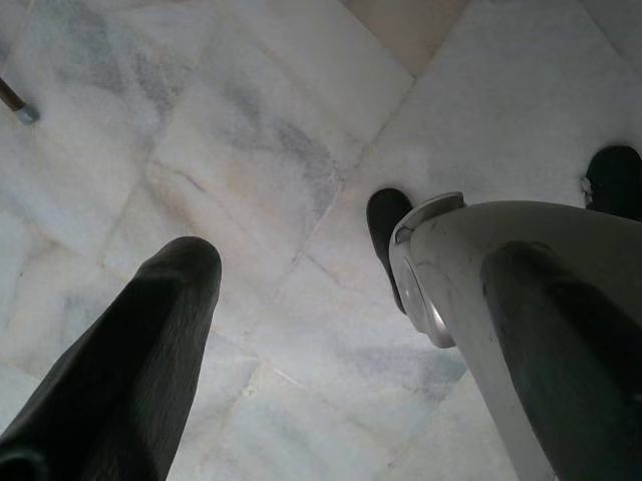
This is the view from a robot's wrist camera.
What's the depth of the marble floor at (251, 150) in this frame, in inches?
Looks like 22.7 in.
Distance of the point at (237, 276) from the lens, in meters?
It's about 0.610 m away.
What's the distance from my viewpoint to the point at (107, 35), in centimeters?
Close to 56.5 cm.
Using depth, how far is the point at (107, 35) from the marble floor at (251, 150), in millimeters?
255 mm or so.
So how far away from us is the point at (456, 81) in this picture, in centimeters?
That's 53.5 cm.
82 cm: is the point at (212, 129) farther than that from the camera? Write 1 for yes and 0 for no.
0
